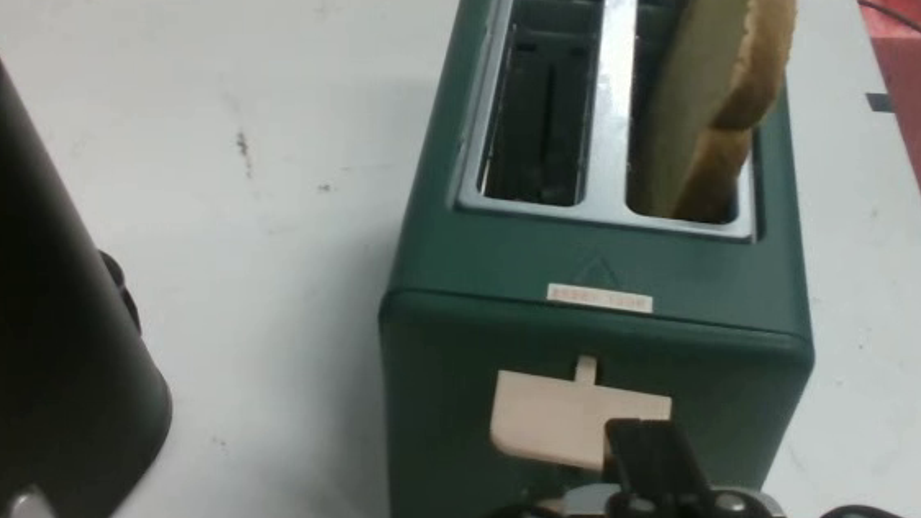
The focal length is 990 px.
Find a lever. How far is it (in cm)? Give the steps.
Location: (577, 413)
Endpoints: (572, 465), (591, 357)
Apparent size = √((591 − 572)² + (465 − 357)²) = 110 px
Physical size ≈ 3.2 cm
Distance = focal length × physical size / apparent size = 990 × 3.2 / 110 = 28.8 cm
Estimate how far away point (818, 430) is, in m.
0.45
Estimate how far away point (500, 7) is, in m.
0.38
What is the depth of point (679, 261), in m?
0.29
